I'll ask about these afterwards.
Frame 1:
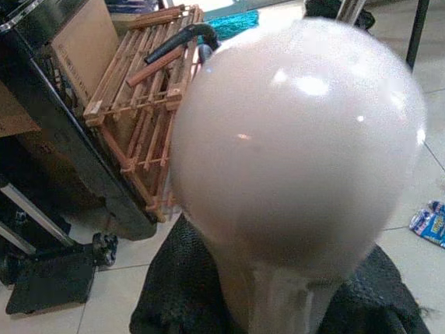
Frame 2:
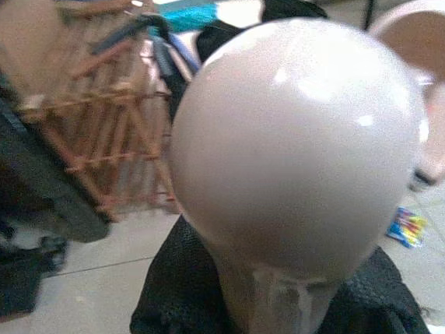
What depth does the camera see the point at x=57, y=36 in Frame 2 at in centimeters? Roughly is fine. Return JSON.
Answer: {"answer_cm": 94}
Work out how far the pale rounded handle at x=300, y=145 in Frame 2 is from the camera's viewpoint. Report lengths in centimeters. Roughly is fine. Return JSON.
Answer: {"answer_cm": 4}
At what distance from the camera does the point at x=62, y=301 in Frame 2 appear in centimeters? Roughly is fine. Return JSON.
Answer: {"answer_cm": 86}
